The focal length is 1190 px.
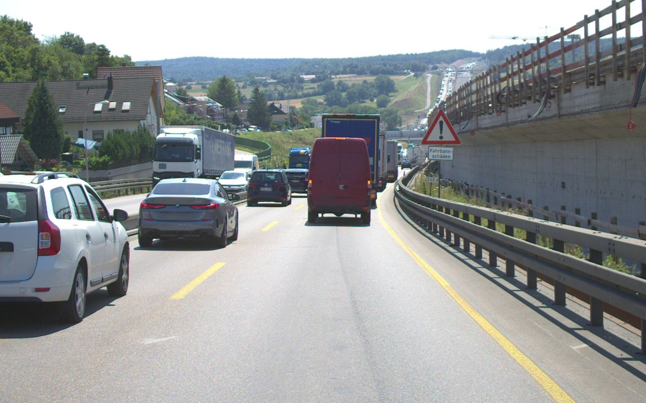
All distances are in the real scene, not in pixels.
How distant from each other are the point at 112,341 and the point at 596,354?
4.32 meters

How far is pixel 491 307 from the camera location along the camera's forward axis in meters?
13.9

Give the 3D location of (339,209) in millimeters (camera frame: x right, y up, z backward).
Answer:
(482, -233, -35835)

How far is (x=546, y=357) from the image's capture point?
33.1ft

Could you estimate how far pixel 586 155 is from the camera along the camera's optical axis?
116 ft

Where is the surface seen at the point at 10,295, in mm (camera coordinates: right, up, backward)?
(-2832, -846, -10840)

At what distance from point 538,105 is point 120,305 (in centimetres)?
2566

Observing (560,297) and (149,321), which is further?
(560,297)

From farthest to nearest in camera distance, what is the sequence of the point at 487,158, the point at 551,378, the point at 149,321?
the point at 487,158 > the point at 149,321 > the point at 551,378

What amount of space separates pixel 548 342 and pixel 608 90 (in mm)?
17606

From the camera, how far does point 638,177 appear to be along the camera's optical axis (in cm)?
2918

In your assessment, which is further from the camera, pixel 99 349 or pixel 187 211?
pixel 187 211

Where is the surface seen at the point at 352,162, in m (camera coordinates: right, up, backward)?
(0.88, 1.16, -35.75)

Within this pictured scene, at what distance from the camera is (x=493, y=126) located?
50.4 metres

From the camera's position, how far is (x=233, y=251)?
76.4 feet

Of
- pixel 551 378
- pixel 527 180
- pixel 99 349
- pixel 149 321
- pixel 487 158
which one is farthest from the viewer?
pixel 487 158

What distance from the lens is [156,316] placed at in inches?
506

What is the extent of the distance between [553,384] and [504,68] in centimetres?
3615

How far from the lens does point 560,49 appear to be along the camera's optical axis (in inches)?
1284

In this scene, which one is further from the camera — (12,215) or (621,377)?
(12,215)

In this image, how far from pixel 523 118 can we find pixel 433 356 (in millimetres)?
31719

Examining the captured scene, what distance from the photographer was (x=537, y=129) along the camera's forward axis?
132 ft

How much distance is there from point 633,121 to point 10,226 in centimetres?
1897
